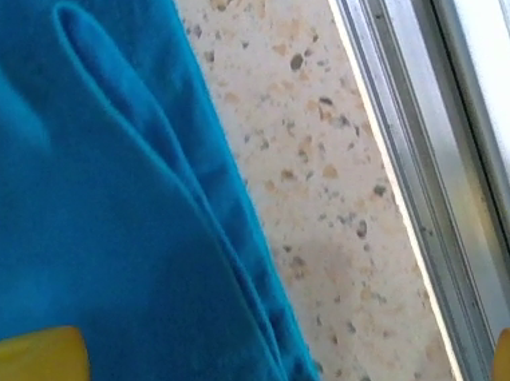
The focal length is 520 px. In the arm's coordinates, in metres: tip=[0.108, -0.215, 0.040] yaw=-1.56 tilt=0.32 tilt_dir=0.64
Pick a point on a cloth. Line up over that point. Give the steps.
Cloth: pixel (46, 179)
Going straight down, the gripper lands at: (312, 286)
Error right in the picture ≈ -0.063 m
Error up in the picture ≈ 0.025 m
Picture right, in the arm's axes = (cos(yaw), sin(yaw)) = (cos(-1.56), sin(-1.56)) = (0.011, -1.000)
Picture up, in the arm's axes = (-sin(yaw), cos(yaw)) = (1.000, 0.011)
Move = error right × picture right + error up × picture up = -0.063 × (0.011, -1.000) + 0.025 × (1.000, 0.011) = (0.024, 0.063) m
New position = tip + move = (0.108, -0.215) + (0.024, 0.063) = (0.132, -0.152) m
Distance to move = √(0.024² + 0.063²) = 0.067 m
Lined up to begin with (within 0.02 m)? 0.067 ≥ 0.02, so no
